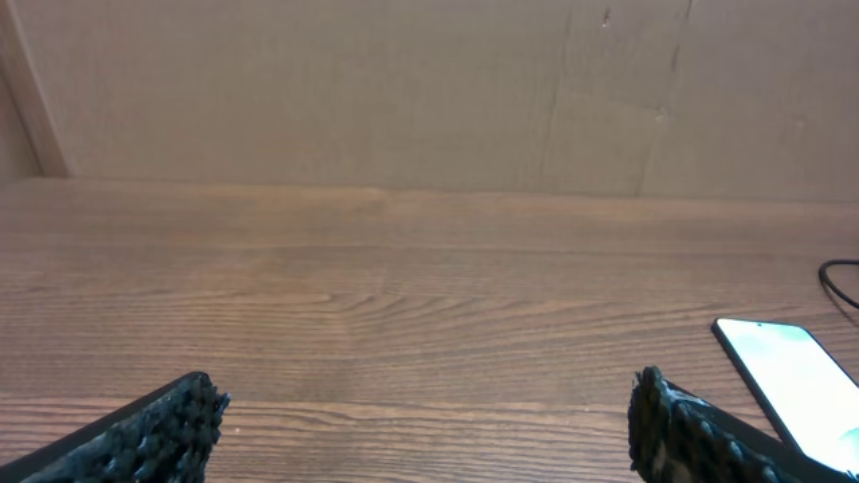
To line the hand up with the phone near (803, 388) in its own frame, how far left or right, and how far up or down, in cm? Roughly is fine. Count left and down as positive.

-27, 16

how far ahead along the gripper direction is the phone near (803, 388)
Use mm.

165

